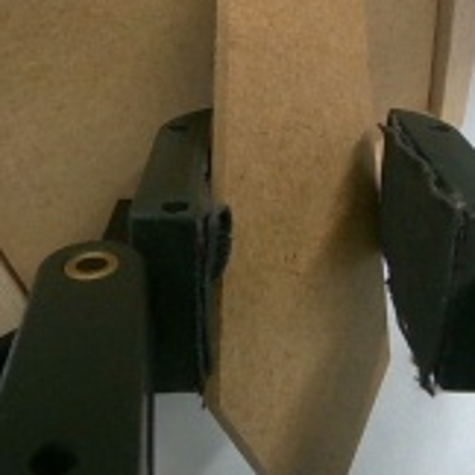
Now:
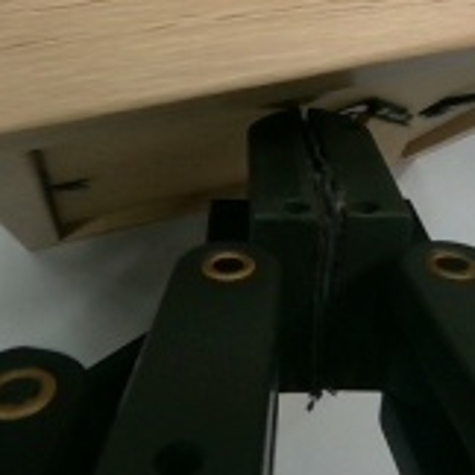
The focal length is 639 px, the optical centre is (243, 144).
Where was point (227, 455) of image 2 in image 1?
on the gripper
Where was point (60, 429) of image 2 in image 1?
on the gripper
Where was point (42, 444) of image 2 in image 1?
on the gripper
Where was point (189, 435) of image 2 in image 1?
on the gripper
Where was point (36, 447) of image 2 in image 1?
on the gripper
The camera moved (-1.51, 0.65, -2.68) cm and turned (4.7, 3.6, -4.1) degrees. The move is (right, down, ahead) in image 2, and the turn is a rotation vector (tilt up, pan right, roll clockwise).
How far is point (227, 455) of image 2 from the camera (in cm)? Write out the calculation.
Same point in image 1: it moves with the camera, so can't triangulate
Depth ≈ 4.7 cm
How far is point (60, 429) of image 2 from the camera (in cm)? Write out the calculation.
Same point in image 1: it moves with the camera, so can't triangulate
Depth ≈ 5.1 cm
